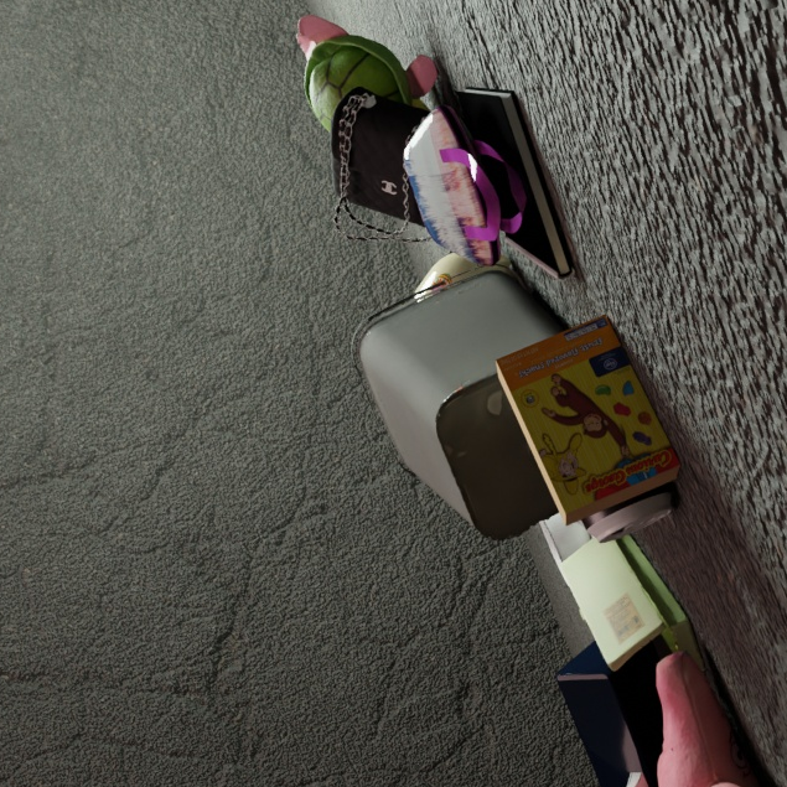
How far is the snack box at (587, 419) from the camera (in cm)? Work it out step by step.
Endpoints: (551, 335), (626, 502)
Actual size ≈ 13.4 cm
Apparent size = √((626 - 551)² + (502 - 335)²) = 183 px
Focal length ≈ 1140 px
Depth = focal length · actual size / apparent size = 1140 · 13.4 / 183 = 83.5 cm
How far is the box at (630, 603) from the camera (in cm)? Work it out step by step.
Endpoints: (561, 562), (700, 664)
Actual size ≈ 17.1 cm
Apparent size = √((700 - 561)² + (664 - 562)²) = 172 px
Depth = focal length · actual size / apparent size = 1140 · 17.1 / 172 = 113.3 cm
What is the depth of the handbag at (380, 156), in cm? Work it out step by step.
Endpoints: (365, 89), (365, 240)
Actual size ≈ 14.9 cm
Apparent size = 240 - 89 = 151 px
Depth = focal length · actual size / apparent size = 1140 · 14.9 / 151 = 112.5 cm
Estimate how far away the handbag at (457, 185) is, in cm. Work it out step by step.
Endpoints: (411, 135), (517, 231)
Actual size ≈ 11.8 cm
Apparent size = √((517 - 411)² + (231 - 135)²) = 143 px
Depth = focal length · actual size / apparent size = 1140 · 11.8 / 143 = 94.1 cm
